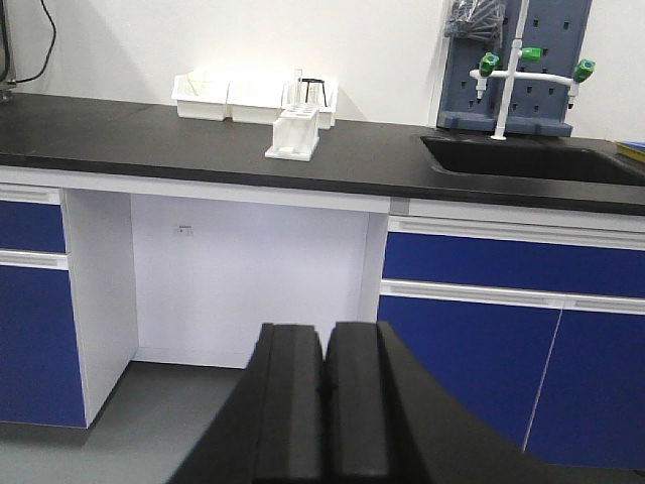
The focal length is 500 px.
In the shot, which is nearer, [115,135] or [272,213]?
[115,135]

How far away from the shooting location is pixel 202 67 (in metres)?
1.609

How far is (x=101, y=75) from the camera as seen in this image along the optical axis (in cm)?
163.0

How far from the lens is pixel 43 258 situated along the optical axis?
1055mm

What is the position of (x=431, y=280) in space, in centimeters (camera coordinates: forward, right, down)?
(104.5, 22.9, 11.4)

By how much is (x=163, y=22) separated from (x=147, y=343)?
990mm

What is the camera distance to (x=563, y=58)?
154.2 centimetres

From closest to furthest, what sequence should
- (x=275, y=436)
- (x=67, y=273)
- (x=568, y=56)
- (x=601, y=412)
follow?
(x=275, y=436) → (x=67, y=273) → (x=601, y=412) → (x=568, y=56)

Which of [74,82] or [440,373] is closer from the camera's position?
[440,373]

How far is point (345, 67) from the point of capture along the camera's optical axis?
159.4 cm

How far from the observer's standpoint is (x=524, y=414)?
3.773 ft

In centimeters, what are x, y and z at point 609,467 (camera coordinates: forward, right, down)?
(120.4, 68.6, 57.6)

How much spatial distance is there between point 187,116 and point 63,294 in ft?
2.040

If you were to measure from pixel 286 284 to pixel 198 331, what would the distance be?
1.025ft

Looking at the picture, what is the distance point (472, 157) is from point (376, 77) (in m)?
0.408

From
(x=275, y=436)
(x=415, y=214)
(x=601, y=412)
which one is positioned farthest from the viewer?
(x=601, y=412)

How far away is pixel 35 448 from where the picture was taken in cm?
121.6

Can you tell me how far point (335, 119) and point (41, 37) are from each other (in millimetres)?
958

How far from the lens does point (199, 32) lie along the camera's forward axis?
5.161ft

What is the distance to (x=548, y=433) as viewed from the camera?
3.837ft

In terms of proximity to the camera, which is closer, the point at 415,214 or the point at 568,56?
the point at 415,214

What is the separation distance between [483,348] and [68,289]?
2.963 ft

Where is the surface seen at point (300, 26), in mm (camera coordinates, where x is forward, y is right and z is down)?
(1556, -65, -619)
